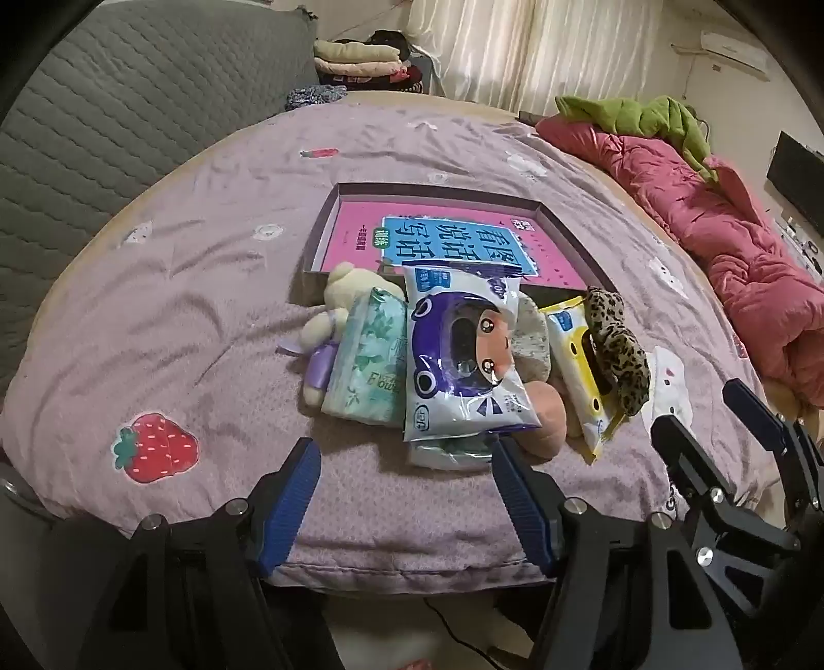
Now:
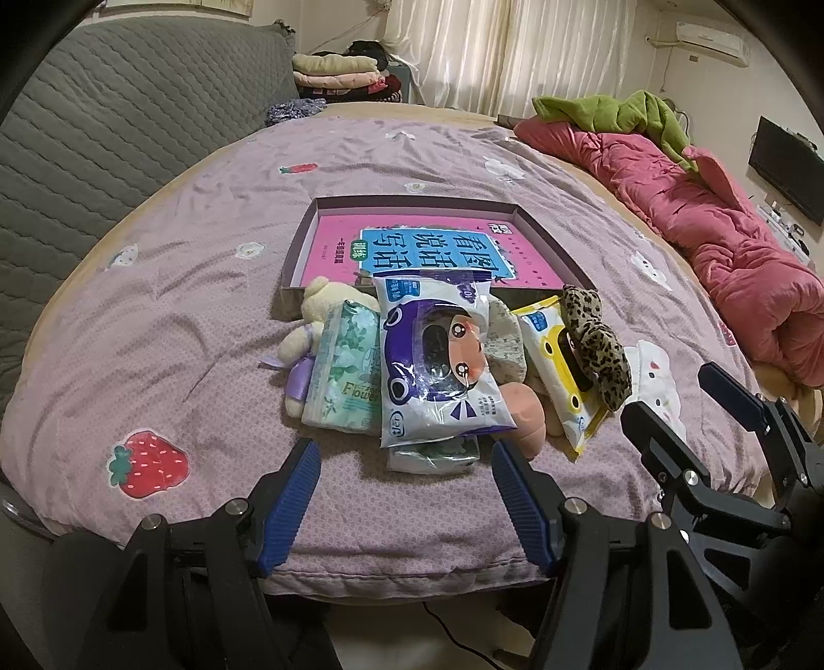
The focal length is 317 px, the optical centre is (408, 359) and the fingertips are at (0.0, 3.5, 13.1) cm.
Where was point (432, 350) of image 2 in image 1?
[460, 344]
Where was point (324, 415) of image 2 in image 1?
[346, 405]
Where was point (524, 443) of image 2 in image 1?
[543, 443]
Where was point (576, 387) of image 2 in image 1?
[597, 390]
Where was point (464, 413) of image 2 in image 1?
[490, 410]
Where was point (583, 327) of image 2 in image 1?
[606, 329]
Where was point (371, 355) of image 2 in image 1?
[397, 345]
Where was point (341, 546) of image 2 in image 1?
[355, 539]
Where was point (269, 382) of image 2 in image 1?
[286, 368]
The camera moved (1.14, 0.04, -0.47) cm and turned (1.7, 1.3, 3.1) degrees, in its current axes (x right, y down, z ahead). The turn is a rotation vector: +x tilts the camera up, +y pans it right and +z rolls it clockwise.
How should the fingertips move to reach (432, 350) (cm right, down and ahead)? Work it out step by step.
Match in image 1: (460, 344)
Lens distortion: small
Without the rotation = (460, 344) rotated by (-1.7, -1.3, -3.1) degrees = (452, 351)
Shift in x = 452 - 432 = 20 px
Pixels from centre = 452 - 408 = 44 px
Depth = (focal length * move right - pixels from centre * move ahead) / shift = (317 * 1.14 - 44 * (-0.47)) / 20 = (361.38 - (-20.68)) / 20 = 382.06 / 20 = 19.1 cm
Right of the camera = (x - centre x) * depth / focal length = (432 - 408) * 19.1 / 317 = 1.4 cm
Down from the camera = (y - centre y) * depth / focal length = (350 - 359) * 19.1 / 317 = -0.5 cm
From the fingertips = (right, down, depth) - fingertips = (1.4, -0.5, 19.1) - (0.0, 3.5, 13.1) = (1.4, -4.0, 6.0) cm
Is that point where the fingertips would close? no
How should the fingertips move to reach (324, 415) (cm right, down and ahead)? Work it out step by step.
Match in image 1: (346, 405)
Lens distortion: too large to triangulate
Estimated depth: about 17.1 cm
Right of the camera: about -4.7 cm
Down from the camera: about 3.1 cm
From the fingertips = (right, down, depth) - fingertips = (-4.7, 3.1, 17.1) - (0.0, 3.5, 13.1) = (-4.7, -0.4, 4.0) cm
Is that point where the fingertips would close? no
